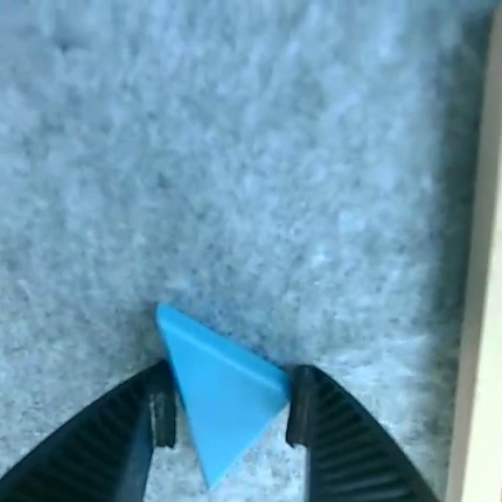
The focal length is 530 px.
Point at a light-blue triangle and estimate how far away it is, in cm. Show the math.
Pixel: (216, 387)
Opposite edges: (181, 397), (278, 367)
Size in the image = sqrt((278 - 181)**2 + (397 - 367)**2) = 102 px
True size ~ 2.2 cm
Depth = focal length * true size / size in the image = 530 * 2.2 / 102 = 11.4 cm
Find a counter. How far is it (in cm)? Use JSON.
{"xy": [1, 175], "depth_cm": 10.1}
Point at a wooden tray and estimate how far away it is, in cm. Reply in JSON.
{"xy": [481, 293], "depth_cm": 10.0}
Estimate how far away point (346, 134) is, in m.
0.10
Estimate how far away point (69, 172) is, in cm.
10.0
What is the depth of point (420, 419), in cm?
12.3
